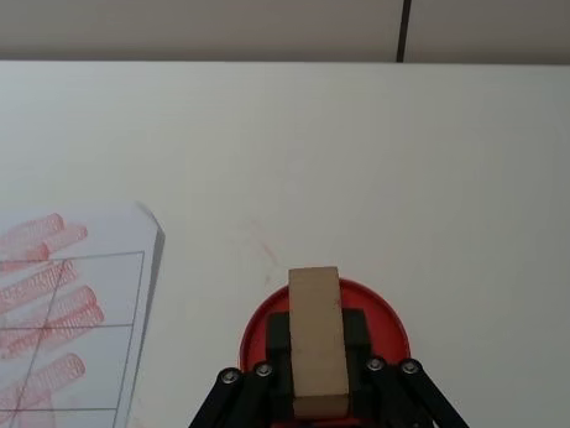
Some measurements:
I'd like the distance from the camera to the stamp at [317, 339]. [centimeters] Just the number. 15.7
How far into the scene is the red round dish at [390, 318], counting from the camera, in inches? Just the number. 7.7
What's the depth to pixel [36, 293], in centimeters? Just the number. 22.1
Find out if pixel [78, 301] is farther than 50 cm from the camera no
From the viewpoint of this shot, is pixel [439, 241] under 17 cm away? no
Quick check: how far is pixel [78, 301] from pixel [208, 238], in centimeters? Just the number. 6.3
